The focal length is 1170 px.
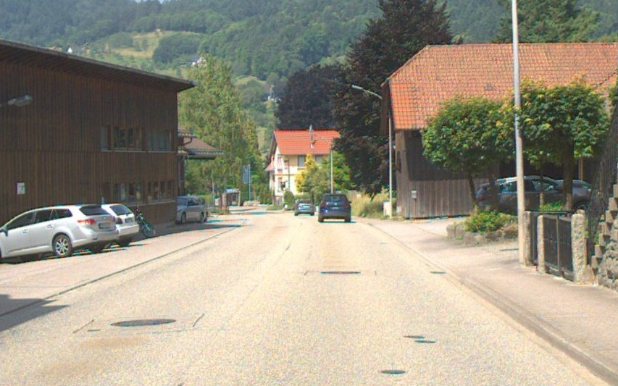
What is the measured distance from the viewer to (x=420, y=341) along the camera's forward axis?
12.5 meters

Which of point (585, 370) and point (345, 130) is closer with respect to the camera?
point (585, 370)

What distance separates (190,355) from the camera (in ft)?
36.6

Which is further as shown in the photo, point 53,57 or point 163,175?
point 163,175

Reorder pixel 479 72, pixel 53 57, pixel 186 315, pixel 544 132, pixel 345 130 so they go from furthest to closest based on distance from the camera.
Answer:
pixel 345 130 → pixel 479 72 → pixel 53 57 → pixel 544 132 → pixel 186 315

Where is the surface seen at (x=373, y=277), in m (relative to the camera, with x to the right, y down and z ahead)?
(1.22, 1.52, 21.98)

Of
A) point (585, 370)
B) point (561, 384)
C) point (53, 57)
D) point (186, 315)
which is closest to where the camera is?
point (561, 384)

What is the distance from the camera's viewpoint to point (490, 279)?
65.3ft

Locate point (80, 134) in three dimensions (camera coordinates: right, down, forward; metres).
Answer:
(-9.41, -2.29, 48.37)

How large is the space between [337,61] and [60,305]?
59.4 metres

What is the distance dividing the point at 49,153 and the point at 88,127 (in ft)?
12.9

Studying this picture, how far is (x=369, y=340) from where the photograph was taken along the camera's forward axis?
12532 mm

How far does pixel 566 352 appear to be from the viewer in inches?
464

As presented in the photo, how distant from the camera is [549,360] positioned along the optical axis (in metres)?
11.2

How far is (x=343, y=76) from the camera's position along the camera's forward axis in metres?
77.1

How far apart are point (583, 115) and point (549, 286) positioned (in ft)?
22.3

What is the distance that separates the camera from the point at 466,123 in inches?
1259

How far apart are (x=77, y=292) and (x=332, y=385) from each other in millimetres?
11893

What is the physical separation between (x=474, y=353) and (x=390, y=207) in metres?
57.4

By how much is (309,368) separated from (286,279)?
10.9 meters

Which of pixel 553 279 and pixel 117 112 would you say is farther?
pixel 117 112

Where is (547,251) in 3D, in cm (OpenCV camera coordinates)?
(446, 105, 2180)

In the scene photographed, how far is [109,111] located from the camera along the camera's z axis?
5165 centimetres
